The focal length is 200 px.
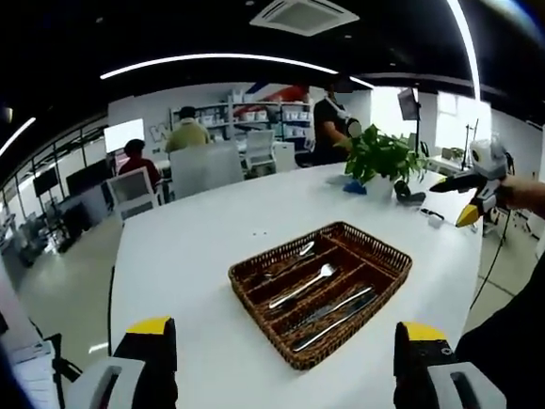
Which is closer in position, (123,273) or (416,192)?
(123,273)

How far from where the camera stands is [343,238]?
0.55 m

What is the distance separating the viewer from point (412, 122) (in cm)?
390.4

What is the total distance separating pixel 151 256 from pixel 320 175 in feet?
3.39

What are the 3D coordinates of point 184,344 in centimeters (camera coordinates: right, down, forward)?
(-17.0, 24.8, 27.1)

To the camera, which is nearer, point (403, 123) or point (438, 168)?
point (438, 168)

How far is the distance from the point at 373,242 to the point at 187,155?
1.11m

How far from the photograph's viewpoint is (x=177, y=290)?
0.40 meters

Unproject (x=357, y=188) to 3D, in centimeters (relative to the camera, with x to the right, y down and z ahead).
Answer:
(40.8, -8.5, 90.3)

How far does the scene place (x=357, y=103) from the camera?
5.30m

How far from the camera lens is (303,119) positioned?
18.167ft

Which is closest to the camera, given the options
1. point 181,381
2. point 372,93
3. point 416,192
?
point 181,381

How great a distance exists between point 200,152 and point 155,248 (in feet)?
2.48

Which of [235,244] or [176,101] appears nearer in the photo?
[235,244]

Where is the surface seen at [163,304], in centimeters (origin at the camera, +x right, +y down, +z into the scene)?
(-25.5, 21.6, 36.1)

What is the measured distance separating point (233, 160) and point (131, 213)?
136.9cm

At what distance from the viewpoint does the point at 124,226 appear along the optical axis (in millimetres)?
772

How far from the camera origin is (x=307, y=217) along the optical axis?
70.0 centimetres

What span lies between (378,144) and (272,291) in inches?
27.92

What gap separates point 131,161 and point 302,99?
538.3cm

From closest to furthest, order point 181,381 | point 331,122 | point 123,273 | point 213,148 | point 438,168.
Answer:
point 181,381
point 123,273
point 213,148
point 331,122
point 438,168

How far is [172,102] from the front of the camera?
173.27 inches

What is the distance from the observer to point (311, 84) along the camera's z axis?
5479mm
